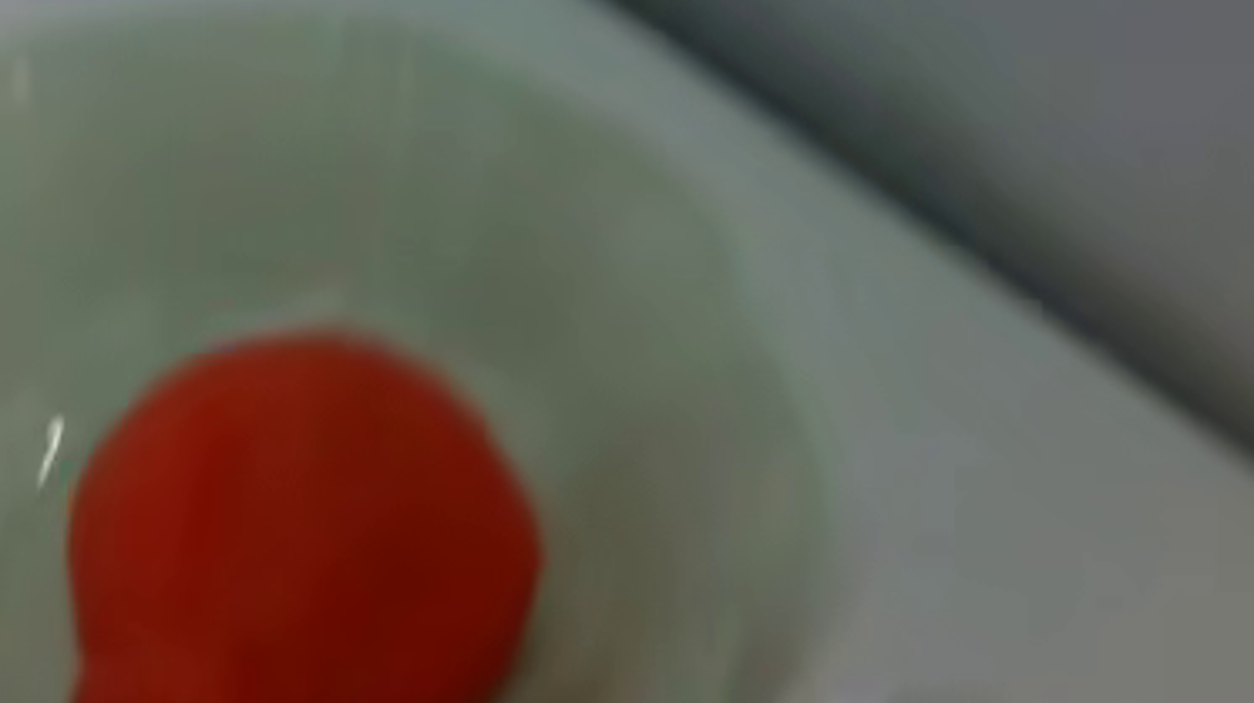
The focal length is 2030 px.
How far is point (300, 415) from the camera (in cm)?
35.2
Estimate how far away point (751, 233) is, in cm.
46.9
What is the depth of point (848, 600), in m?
0.409
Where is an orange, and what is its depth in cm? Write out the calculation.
Pixel: (300, 570)
Edge pixels: (72, 581), (540, 571)
Apparent span = √((540 − 72)² + (581 − 571)²) = 468 px
True span ≈ 8.1 cm
Distance = focal length × true span ÷ apparent span = 2030 × 8.1 ÷ 468 = 35.1 cm
